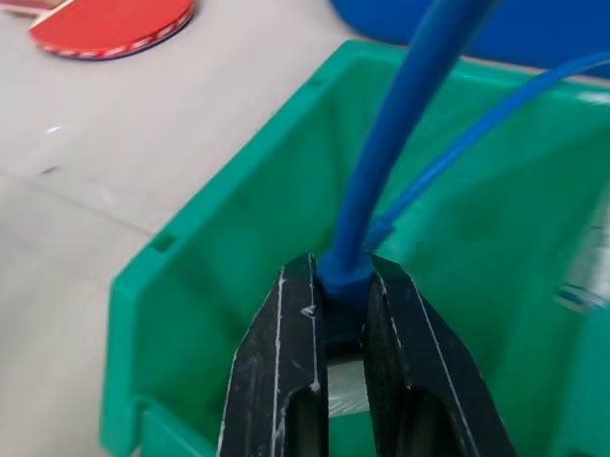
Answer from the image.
the surface at (602, 392) depth (from camera): 8.3cm
the surface at (577, 407) camera range: 8.2cm
more distant of the surface at (147, 141) / the surface at (510, 101): The surface at (147, 141)
